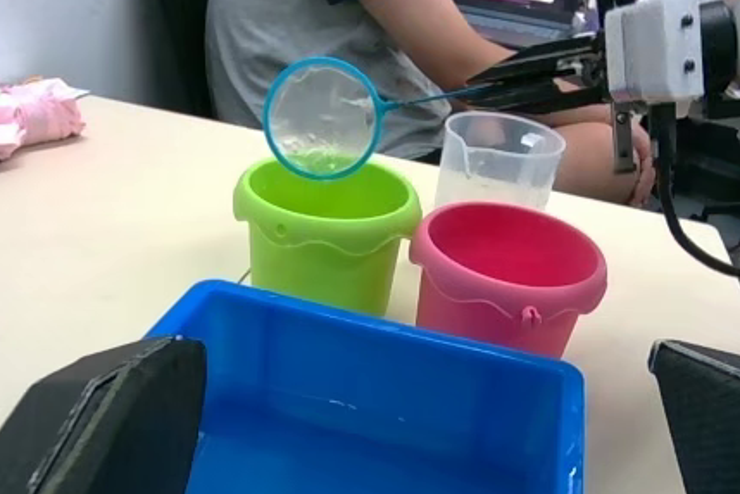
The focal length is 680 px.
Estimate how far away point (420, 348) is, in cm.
33.7
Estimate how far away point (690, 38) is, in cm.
33.5
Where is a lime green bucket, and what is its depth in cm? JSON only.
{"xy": [326, 237], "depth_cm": 40.5}
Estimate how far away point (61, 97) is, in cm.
69.9
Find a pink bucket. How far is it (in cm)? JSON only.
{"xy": [521, 270], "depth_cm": 46.6}
